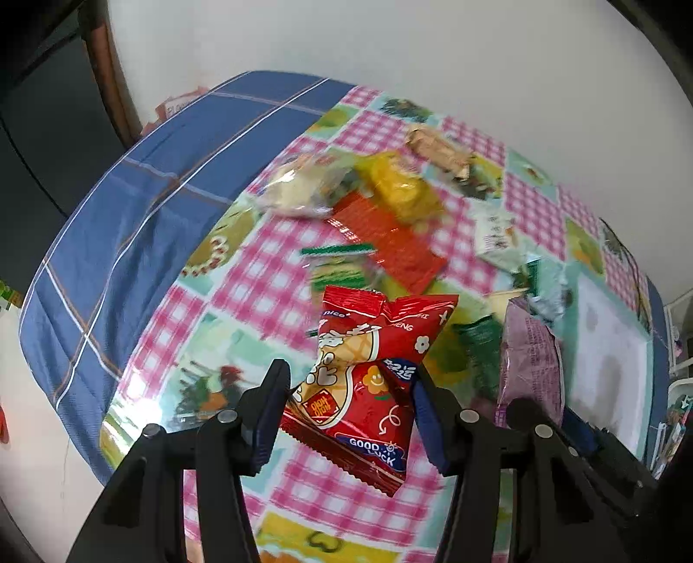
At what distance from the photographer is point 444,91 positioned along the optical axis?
1.127 feet

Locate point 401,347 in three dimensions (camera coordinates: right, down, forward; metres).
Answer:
(0.021, 0.019, 0.096)

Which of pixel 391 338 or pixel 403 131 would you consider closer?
pixel 391 338

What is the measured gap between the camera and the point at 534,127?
310 mm

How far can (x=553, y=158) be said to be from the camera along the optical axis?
0.332 m

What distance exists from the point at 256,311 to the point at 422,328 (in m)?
0.153

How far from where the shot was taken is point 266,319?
0.210 meters

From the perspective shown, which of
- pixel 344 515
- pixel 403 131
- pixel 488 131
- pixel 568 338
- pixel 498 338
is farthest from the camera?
pixel 488 131

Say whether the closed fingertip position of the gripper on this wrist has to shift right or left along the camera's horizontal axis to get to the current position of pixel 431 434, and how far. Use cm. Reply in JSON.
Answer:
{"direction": "right", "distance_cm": 2.8}

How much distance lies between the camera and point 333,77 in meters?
0.400

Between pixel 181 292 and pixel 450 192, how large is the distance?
318 millimetres

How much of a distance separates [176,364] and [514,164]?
0.539m

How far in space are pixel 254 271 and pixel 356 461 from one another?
0.601ft

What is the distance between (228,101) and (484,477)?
21.91 inches

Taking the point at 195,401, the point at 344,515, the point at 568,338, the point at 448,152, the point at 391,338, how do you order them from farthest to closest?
the point at 448,152 > the point at 568,338 > the point at 195,401 > the point at 344,515 > the point at 391,338

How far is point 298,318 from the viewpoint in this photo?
0.701 feet

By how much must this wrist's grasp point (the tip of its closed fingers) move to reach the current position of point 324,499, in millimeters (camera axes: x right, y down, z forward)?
(-15, 116, 26)

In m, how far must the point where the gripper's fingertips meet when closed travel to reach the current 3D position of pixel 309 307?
0.096

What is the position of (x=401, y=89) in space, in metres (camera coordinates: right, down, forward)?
(0.104, -0.381, 0.373)

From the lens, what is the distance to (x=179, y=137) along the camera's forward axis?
29.8cm

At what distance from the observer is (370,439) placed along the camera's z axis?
89 millimetres

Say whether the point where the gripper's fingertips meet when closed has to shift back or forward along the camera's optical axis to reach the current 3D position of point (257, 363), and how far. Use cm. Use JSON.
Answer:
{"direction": "forward", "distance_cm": 6.5}

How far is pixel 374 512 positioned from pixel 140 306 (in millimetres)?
268

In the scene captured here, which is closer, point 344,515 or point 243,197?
point 344,515

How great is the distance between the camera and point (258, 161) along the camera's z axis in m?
0.283

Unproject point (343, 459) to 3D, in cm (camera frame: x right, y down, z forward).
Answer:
(-0.1, 6.3, 9.0)
